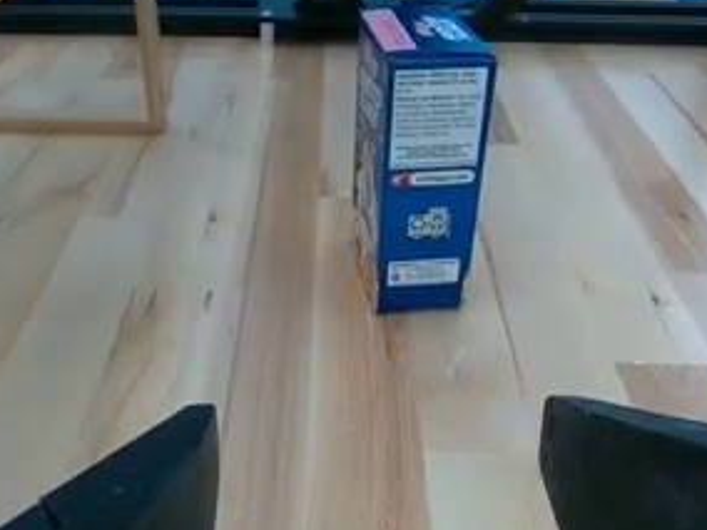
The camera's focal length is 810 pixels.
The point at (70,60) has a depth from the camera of 0.70 m.
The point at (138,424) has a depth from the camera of 0.33 m.
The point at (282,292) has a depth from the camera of 0.42 m.
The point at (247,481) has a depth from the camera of 0.31 m.
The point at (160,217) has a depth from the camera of 0.49 m.
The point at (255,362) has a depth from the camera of 0.37 m.
